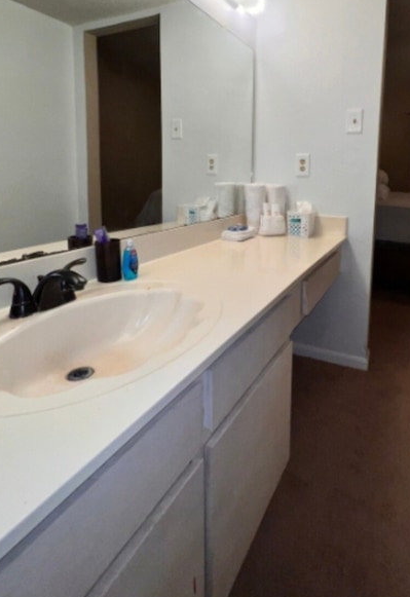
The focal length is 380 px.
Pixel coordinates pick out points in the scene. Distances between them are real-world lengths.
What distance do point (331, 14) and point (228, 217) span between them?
3.65 feet

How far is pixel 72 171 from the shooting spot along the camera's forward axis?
108 cm

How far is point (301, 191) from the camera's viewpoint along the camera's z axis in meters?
1.96

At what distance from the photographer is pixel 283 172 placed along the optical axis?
1994 mm

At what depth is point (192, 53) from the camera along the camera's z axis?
157cm

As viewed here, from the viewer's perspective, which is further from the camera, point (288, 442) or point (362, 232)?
point (362, 232)

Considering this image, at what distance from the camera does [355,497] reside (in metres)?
1.30

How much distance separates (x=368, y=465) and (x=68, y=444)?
1.29m

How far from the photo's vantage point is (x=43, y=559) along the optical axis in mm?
450

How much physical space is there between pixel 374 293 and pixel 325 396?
180 centimetres

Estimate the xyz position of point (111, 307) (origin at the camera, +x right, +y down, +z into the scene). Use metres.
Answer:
(-0.23, 0.02, 1.03)

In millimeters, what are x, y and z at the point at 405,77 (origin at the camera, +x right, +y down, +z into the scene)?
(2397, -2651, 4101)

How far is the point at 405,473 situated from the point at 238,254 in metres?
1.01

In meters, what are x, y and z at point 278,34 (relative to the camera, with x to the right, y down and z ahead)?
(0.39, -1.39, 1.85)

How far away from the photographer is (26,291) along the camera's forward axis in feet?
2.98

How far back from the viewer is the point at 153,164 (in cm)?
145

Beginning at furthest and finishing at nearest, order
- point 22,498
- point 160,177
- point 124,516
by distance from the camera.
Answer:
1. point 160,177
2. point 124,516
3. point 22,498

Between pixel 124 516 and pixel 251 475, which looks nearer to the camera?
pixel 124 516

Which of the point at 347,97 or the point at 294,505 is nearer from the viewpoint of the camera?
the point at 294,505

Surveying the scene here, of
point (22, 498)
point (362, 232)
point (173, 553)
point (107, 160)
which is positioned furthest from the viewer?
point (362, 232)

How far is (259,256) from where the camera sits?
145 centimetres

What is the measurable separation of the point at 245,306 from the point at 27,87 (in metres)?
0.75

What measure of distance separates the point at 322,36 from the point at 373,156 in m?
0.66
